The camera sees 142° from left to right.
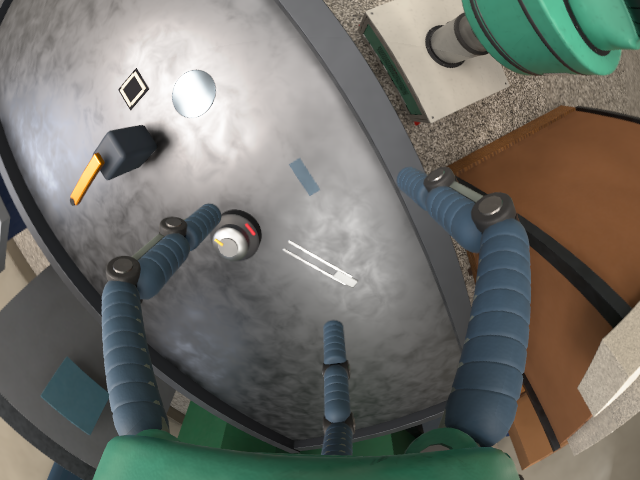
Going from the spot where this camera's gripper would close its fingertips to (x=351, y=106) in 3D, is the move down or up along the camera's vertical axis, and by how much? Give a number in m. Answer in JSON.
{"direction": "up", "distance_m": 0.224}

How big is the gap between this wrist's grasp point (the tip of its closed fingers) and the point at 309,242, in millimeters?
387

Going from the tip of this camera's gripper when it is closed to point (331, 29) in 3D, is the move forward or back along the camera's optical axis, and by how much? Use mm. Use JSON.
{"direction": "forward", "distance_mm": 145}

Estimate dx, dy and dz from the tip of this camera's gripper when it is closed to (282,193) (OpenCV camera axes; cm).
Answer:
(-7.2, -9.7, 33.7)

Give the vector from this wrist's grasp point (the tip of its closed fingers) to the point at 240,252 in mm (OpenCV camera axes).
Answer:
(-155, 20, 329)

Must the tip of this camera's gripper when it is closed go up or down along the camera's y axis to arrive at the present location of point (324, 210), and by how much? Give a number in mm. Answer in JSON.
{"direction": "up", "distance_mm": 64}

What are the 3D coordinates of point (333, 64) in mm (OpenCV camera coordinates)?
(21, -275, 340)

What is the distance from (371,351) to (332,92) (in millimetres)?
689

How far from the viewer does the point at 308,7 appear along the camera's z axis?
0.29 metres

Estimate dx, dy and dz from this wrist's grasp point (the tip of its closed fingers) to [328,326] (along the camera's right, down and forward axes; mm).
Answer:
(9, 61, 22)

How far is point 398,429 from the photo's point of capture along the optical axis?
3.097 feet

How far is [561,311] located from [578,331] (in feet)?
0.36

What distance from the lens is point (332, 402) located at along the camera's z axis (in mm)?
132

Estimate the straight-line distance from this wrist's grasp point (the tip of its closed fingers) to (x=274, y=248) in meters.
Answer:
0.41

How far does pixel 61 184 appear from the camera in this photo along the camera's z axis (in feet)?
1.57

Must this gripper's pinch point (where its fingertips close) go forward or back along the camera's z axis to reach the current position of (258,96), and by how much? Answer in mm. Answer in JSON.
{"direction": "forward", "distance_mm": 249}

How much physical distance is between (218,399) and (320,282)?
78.9 cm

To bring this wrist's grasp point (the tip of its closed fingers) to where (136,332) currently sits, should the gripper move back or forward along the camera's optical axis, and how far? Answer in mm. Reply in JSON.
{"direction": "back", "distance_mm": 104}

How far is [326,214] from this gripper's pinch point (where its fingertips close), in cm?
36.1

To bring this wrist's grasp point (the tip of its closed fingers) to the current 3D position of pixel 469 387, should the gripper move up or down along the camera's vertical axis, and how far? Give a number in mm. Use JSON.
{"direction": "down", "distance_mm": 24}
